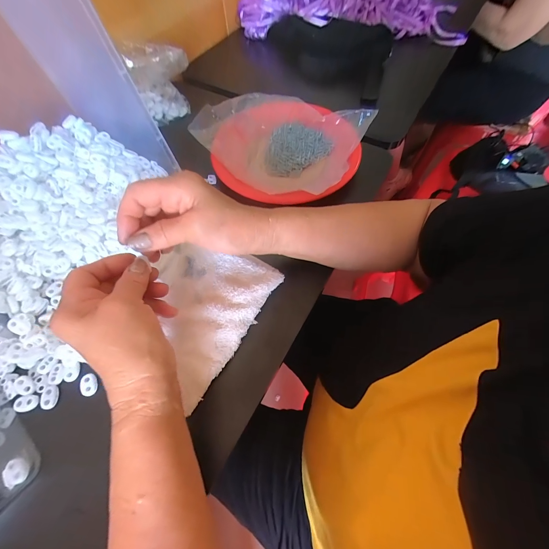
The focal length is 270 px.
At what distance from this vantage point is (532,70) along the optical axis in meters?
0.814

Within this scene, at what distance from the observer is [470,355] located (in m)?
0.201

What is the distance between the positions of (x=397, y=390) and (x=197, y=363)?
0.192 meters

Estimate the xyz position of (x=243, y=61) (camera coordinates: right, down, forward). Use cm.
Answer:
(-7.9, -53.5, 67.8)

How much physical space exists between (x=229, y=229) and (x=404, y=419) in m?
0.210

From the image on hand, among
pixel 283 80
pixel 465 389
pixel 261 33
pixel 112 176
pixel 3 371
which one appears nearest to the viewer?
pixel 465 389

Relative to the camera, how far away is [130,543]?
16.5 centimetres

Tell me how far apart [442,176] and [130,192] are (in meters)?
1.114

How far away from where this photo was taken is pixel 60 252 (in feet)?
1.091

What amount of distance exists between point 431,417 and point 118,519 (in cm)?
21.8

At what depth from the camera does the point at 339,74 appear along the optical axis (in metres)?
0.586

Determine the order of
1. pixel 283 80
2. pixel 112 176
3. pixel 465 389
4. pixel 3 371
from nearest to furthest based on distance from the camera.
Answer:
pixel 465 389 → pixel 3 371 → pixel 112 176 → pixel 283 80

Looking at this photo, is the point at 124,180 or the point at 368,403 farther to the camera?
the point at 124,180

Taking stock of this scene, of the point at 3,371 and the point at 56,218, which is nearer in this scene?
the point at 3,371

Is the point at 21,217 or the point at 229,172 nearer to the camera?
the point at 21,217

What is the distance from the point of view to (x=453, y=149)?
108.3 cm

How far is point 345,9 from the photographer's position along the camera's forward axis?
1.976ft

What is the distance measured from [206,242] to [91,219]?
0.210 m

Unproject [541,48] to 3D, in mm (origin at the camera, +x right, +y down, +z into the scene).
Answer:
(755, -640, 764)

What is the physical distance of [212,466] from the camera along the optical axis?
0.270m

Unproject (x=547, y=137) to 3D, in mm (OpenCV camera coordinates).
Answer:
(1573, -788, 1558)

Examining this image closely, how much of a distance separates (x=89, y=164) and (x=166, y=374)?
333 mm

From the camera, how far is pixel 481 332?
0.202 m
